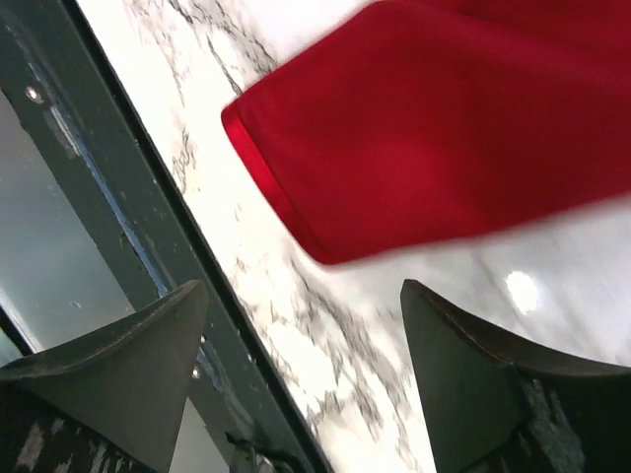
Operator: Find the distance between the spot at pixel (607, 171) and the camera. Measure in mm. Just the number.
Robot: 101
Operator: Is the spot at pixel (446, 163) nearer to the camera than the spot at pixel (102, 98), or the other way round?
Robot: spot at pixel (446, 163)
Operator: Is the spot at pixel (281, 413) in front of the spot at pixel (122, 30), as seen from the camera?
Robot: no
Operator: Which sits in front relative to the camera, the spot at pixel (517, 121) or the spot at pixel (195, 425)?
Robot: spot at pixel (517, 121)
